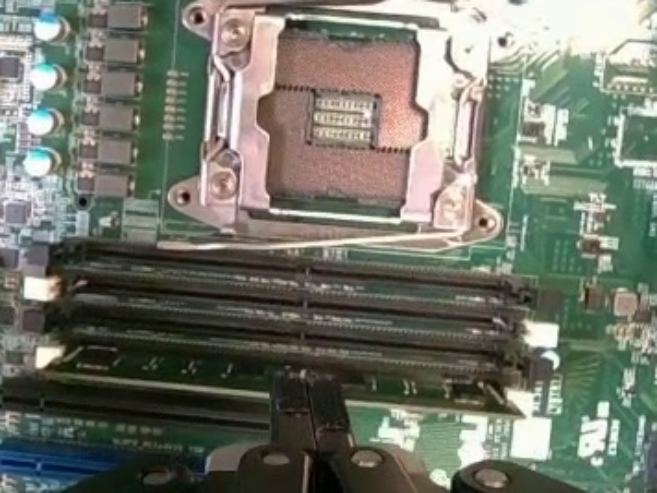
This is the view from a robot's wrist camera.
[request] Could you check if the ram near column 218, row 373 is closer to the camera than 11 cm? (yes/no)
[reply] no
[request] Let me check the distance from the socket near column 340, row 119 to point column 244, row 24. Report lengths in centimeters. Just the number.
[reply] 4.0
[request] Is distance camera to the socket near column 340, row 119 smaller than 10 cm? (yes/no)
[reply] no
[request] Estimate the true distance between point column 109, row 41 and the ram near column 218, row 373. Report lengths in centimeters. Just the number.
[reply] 10.7
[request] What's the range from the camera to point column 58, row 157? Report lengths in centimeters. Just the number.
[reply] 21.8
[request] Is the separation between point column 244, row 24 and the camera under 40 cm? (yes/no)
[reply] yes
